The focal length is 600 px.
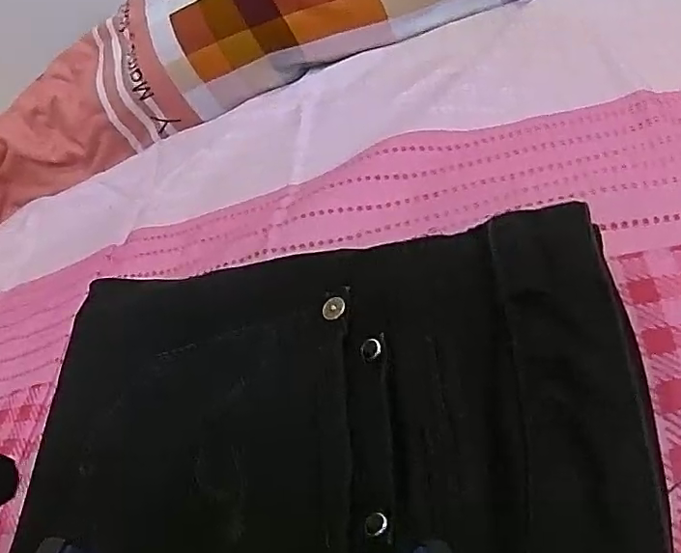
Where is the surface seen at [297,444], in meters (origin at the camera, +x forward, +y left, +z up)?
(0.199, 0.015, -0.058)

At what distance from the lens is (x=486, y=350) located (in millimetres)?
186

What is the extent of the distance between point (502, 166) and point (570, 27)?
0.177 meters

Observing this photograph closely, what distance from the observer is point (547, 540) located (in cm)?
13.3

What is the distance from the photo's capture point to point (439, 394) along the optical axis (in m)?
0.186

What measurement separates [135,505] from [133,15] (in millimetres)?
478

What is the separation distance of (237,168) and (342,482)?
30.9 cm

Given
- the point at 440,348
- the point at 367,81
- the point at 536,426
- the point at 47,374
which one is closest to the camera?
the point at 536,426

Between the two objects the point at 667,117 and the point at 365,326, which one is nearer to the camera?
the point at 365,326

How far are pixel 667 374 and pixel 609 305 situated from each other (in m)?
0.061

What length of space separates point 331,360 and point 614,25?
357 millimetres

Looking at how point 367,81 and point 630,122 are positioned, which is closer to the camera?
point 630,122

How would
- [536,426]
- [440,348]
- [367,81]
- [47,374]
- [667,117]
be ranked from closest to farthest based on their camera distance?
1. [536,426]
2. [440,348]
3. [667,117]
4. [47,374]
5. [367,81]

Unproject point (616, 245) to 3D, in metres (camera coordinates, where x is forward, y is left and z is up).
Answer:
(0.252, -0.127, 0.019)

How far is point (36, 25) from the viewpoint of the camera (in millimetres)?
605

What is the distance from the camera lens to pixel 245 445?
209 millimetres

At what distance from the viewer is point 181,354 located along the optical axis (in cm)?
25.1

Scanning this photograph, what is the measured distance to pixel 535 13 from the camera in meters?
0.429

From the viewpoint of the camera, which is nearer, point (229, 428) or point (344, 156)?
point (229, 428)

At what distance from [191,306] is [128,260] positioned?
6.63 inches

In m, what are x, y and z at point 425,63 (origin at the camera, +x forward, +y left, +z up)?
(0.449, -0.071, 0.170)

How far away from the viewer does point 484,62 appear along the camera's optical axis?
16.12 inches

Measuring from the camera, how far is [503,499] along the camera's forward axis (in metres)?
0.151
